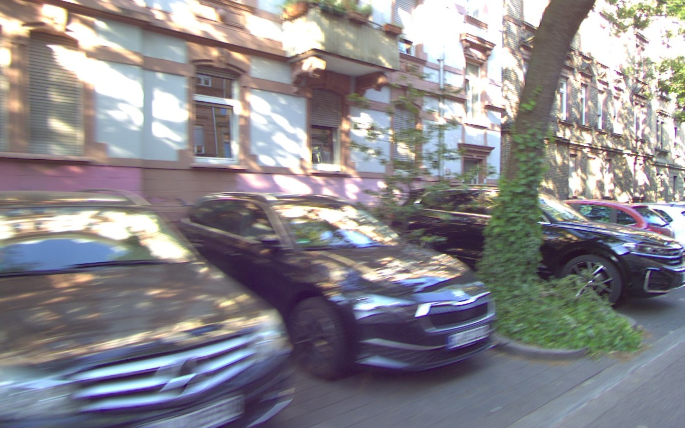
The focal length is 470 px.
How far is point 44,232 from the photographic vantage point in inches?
218

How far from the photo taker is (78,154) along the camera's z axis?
890cm

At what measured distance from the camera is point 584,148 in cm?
2415

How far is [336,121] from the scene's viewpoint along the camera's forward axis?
1342 cm

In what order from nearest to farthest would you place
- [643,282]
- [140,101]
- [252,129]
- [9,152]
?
[643,282] < [9,152] < [140,101] < [252,129]

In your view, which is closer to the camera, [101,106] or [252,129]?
[101,106]

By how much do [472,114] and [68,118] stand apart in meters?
13.4

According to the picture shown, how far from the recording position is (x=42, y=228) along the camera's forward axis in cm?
545

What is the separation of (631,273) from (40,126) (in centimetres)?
984

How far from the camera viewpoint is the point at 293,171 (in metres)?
12.2

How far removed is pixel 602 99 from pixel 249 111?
73.0 ft

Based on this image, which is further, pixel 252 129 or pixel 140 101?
pixel 252 129

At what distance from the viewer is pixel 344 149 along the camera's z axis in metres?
13.4

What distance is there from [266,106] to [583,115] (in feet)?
64.4

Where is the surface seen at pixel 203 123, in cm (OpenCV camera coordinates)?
(-446, -278, 1501)

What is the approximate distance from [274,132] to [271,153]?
1.64 ft

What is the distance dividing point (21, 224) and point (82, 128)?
19.0ft

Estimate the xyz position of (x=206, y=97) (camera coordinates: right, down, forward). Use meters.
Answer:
(-3.15, -2.59, 10.86)

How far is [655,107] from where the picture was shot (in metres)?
31.2

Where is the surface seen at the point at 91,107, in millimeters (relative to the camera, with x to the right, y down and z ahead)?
(-4765, -1945, 8850)

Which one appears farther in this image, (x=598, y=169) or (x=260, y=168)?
(x=598, y=169)

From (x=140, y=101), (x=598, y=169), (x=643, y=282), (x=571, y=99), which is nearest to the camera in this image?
(x=643, y=282)

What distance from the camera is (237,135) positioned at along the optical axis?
37.2 ft
